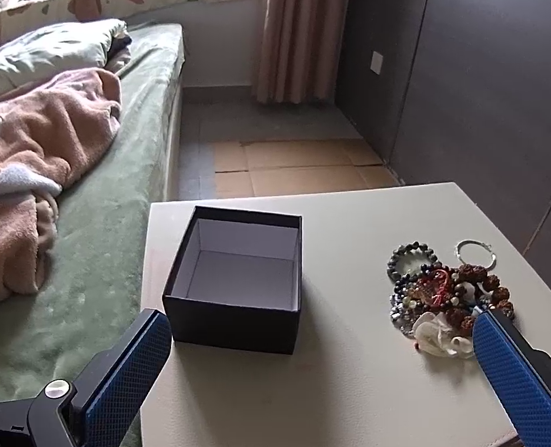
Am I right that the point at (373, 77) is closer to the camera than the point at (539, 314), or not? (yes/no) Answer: no
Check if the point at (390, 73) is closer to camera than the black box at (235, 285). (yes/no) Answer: no
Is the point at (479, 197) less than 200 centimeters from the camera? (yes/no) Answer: yes
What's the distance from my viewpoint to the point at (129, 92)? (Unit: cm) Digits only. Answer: 72.9
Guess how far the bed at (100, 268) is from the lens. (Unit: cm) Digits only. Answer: 34.0
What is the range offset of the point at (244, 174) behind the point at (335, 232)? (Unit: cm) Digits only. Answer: 88.8
